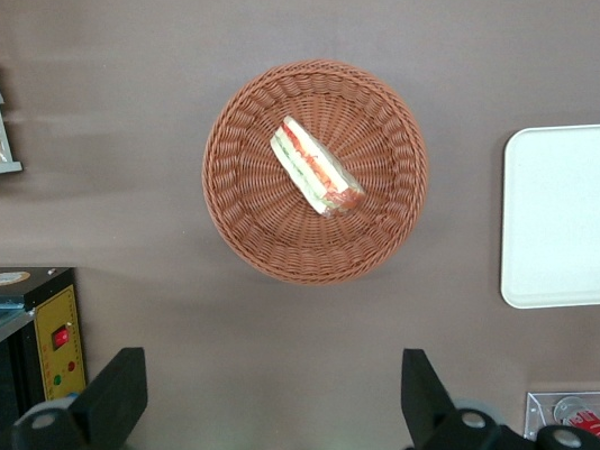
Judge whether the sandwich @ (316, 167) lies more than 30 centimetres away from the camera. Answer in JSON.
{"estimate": true}
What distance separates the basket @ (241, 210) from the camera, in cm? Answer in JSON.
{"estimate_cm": 61.7}
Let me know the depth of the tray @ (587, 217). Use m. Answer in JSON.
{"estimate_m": 0.621}
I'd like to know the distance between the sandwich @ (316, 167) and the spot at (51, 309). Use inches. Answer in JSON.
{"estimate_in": 16.2}
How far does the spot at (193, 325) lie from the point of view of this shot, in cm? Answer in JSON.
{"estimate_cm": 67.7}
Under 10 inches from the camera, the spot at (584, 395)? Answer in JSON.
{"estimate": false}
